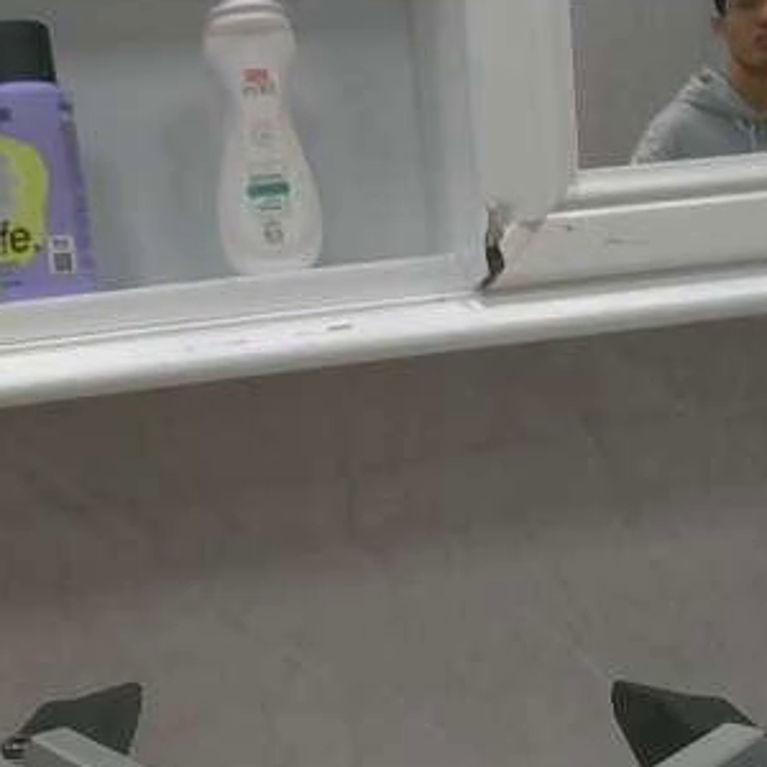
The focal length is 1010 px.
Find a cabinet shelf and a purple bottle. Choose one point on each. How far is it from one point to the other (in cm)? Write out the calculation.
Cabinet shelf: at (147, 346), depth ≈ 44.4 cm
Purple bottle: at (29, 157), depth ≈ 44.5 cm
Difference across the image ≈ 9.9 cm
Depth difference = 44.5 - 44.4 = 0.1 cm
Distance = sqrt(difference across the image^2 + depth difference^2) = sqrt(9.9^2 + 0.1^2) = 9.9 cm
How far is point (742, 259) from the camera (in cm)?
47.8
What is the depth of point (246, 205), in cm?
46.6
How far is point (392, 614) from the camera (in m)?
0.598
